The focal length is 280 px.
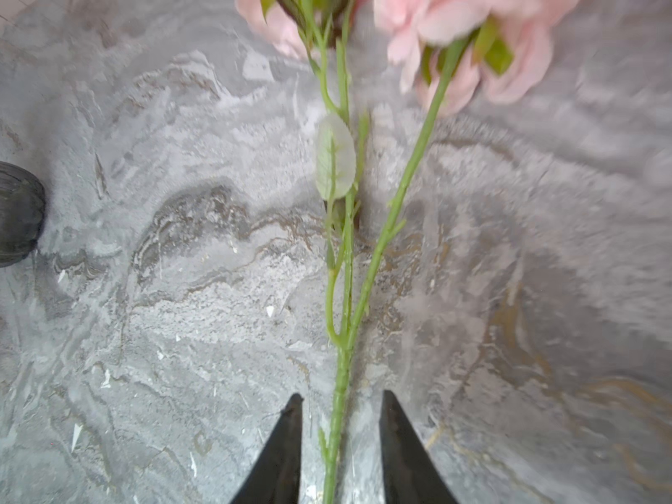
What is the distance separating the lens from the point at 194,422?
7.05 inches

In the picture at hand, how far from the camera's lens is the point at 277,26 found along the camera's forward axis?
0.581 feet

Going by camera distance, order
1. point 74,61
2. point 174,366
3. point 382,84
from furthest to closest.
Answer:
point 74,61 → point 174,366 → point 382,84

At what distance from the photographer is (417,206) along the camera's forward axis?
0.462 ft

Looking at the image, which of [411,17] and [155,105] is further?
[155,105]

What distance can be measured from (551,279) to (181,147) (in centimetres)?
25.8

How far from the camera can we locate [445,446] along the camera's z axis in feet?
0.392

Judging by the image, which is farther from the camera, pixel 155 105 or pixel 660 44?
pixel 155 105

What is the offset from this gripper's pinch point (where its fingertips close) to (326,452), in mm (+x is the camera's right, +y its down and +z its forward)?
(-8, 42, 44)

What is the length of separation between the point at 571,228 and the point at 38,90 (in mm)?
582

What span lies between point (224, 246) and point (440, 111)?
0.152 metres

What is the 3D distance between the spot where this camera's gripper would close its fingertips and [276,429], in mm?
27

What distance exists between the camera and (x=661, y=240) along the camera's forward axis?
0.100m

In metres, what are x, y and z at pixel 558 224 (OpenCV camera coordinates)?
(0.093, -0.011, 0.115)

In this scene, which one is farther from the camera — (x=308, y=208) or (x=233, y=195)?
(x=233, y=195)

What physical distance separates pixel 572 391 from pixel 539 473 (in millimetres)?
32

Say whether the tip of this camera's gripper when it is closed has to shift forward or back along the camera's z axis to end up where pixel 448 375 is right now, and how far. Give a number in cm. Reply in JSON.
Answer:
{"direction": "forward", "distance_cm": 2.7}

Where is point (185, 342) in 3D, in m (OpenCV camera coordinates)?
(-0.101, 0.057, 0.193)

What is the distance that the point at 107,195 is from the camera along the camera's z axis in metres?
0.264

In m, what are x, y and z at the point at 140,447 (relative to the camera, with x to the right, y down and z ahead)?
(-0.131, 0.123, 0.195)

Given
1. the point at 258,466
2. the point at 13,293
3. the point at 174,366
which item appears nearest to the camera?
the point at 258,466

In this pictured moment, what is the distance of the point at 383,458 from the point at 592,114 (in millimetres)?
153

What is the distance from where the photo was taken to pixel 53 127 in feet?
1.109

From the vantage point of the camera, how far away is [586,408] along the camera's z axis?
102 millimetres

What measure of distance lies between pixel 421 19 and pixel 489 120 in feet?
0.175

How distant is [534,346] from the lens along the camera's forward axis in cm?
11.2

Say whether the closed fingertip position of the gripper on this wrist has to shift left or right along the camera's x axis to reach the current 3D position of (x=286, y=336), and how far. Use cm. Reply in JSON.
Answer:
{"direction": "left", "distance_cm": 3.1}
